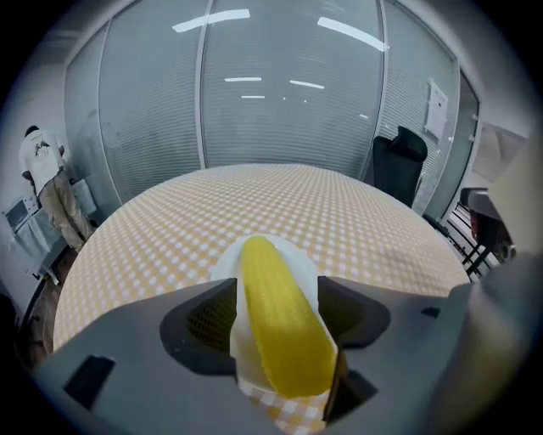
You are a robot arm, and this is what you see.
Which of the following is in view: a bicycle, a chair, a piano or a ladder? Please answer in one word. Chair
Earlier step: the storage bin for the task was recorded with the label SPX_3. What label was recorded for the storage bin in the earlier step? SPX_3
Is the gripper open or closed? It appears partly open.
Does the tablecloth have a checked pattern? Yes, it does.
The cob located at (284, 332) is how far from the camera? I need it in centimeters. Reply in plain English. Around 5.7 cm.
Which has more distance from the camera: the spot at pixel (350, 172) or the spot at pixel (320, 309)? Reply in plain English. The spot at pixel (350, 172) is the more distant one.
